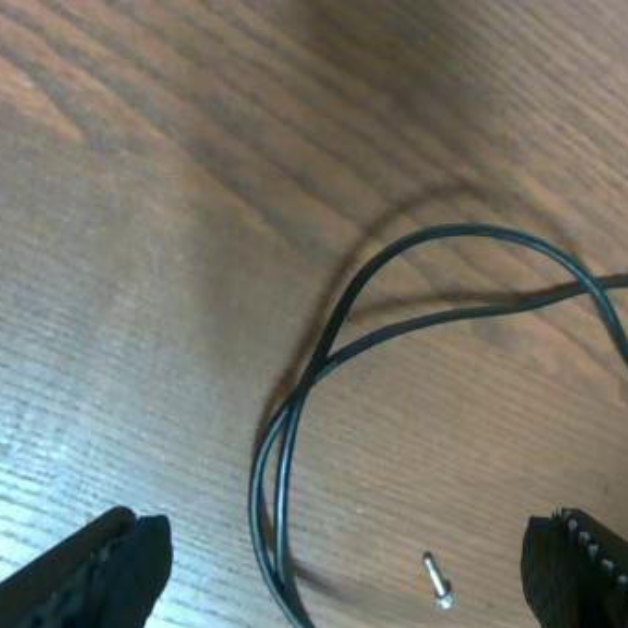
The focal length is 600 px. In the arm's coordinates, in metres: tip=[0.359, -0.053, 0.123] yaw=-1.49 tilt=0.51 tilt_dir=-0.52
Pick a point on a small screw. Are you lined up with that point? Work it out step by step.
Small screw: pixel (442, 588)
Going straight down, the gripper lands at: (234, 410)
Error right in the picture ~ 0.086 m
Error up in the picture ~ -0.078 m
Picture right, in the arm's axes = (cos(yaw), sin(yaw)) = (cos(-1.49), sin(-1.49)) = (0.081, -0.997)
Picture up, in the arm's axes = (-sin(yaw), cos(yaw)) = (0.997, 0.081)
Move = error right * picture right + error up * picture up = 0.086 * (0.081, -0.997) + (-0.078) * (0.997, 0.081) = (-0.071, -0.092) m
New position = tip + move = (0.359, -0.053) + (-0.071, -0.092) = (0.288, -0.145) m
Distance to move = sqrt((-0.071)**2 + (-0.092)**2) = 0.116 m
Lined up (within 0.02 m)? 0.116 >= 0.02, so no
